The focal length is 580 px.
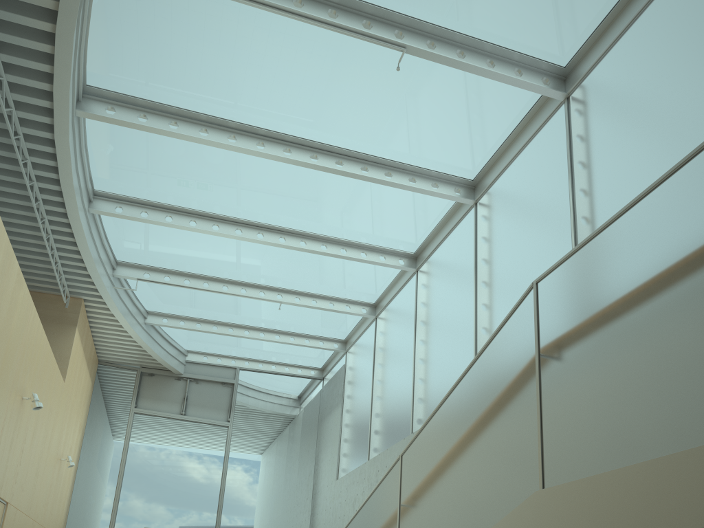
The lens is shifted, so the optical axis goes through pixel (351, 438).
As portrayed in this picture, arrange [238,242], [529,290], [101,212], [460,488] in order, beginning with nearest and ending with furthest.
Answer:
[529,290] < [460,488] < [101,212] < [238,242]

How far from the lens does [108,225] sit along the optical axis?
805 centimetres

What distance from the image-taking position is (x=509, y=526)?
263cm

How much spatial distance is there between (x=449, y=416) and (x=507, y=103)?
425 cm

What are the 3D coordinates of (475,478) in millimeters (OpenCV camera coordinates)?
(639, 204, 3025)

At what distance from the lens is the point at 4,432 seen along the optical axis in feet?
19.7

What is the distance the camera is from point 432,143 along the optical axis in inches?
255

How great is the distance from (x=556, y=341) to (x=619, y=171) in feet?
10.0

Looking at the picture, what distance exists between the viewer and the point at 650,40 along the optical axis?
459 cm

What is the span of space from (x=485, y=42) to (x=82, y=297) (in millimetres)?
6772

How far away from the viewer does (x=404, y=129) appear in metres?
6.28

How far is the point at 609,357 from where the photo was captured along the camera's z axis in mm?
2202

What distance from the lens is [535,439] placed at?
2.57m

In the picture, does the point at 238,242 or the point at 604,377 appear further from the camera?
the point at 238,242

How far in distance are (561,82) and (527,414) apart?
4.59 meters

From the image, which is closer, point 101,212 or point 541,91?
point 541,91

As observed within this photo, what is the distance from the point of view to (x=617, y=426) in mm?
2108

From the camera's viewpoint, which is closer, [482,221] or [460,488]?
[460,488]

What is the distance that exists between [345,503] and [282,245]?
14.8ft

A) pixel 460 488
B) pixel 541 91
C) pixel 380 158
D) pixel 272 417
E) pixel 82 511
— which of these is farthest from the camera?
pixel 272 417

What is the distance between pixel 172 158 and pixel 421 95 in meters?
2.92

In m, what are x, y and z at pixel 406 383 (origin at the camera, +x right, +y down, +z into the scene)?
(0.79, -0.79, 8.45)

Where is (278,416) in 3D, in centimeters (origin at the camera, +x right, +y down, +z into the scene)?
(-161, -48, 1286)
